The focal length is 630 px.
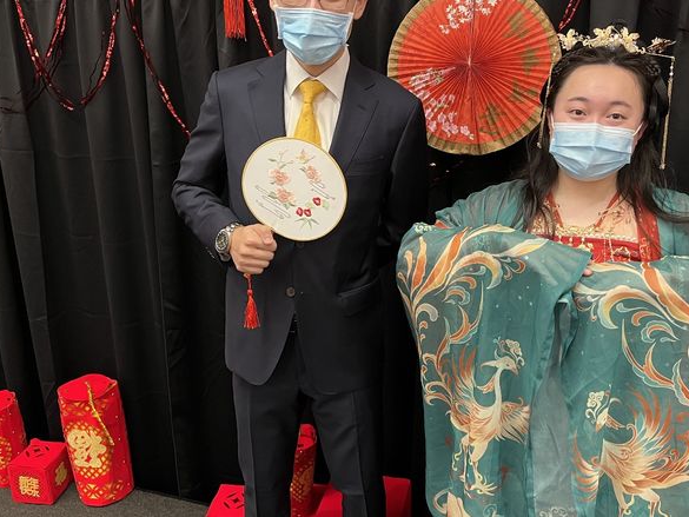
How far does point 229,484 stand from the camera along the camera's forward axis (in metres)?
2.08

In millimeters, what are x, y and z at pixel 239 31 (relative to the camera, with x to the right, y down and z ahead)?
(-277, -602, 1670)

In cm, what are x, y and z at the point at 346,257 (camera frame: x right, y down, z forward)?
(1, 0, 132)

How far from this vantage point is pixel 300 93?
1297 millimetres

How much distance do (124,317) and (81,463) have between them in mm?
495

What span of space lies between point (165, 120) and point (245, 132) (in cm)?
65

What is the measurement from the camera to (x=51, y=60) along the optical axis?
1.95 metres

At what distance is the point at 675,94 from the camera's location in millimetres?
1445

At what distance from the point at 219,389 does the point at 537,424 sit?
1.23 meters

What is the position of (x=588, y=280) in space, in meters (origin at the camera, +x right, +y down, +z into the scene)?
(0.42, 0.04, 1.08)

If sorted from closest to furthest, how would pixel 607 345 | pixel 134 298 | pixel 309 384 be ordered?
1. pixel 607 345
2. pixel 309 384
3. pixel 134 298

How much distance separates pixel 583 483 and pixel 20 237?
186cm

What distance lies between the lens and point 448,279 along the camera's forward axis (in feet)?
3.93

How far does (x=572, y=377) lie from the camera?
1.13 m

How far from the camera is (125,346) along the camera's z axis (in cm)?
212

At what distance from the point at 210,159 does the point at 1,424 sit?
1.44 meters

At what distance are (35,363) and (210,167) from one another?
4.73ft

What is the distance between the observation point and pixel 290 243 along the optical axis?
4.23 ft

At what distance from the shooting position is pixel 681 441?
109 cm

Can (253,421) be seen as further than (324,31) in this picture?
Yes

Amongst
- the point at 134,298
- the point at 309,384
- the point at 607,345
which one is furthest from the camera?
the point at 134,298

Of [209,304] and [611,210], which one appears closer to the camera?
[611,210]

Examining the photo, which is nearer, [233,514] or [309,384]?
[309,384]
